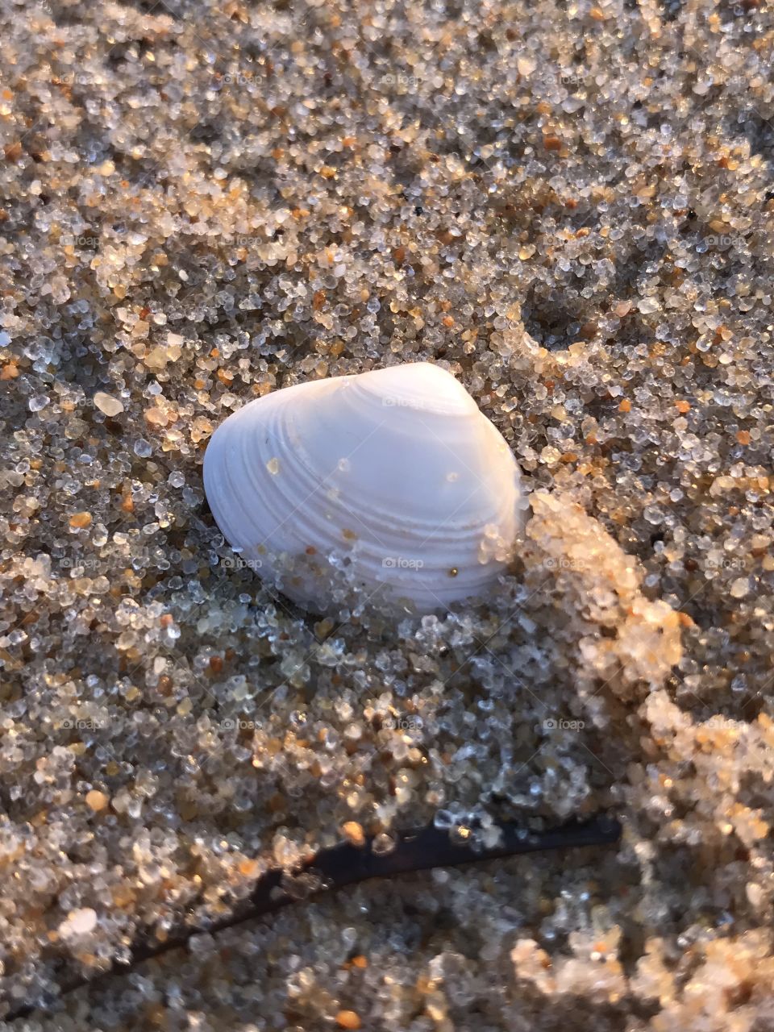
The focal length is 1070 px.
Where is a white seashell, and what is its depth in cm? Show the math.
Pixel: (368, 486)
Opposite edges: (205, 471), (526, 505)
Size in the image = √((526 − 205)² + (505 − 471)²) = 323 px
Physical size ≈ 1.8 cm
Distance = focal length × physical size ÷ size in the image = 1070 × 1.8 ÷ 323 = 6.0 cm
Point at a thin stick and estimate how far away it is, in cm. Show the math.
Pixel: (364, 869)
Opposite edges: (6, 1017), (612, 819)
Size in the image = √((612 − 6)² + (1017 − 819)²) = 638 px
Physical size ≈ 3.2 cm
Distance = focal length × physical size ÷ size in the image = 1070 × 3.2 ÷ 638 = 5.4 cm
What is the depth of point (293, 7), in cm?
7.6
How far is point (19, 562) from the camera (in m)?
0.059
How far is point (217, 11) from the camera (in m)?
0.076
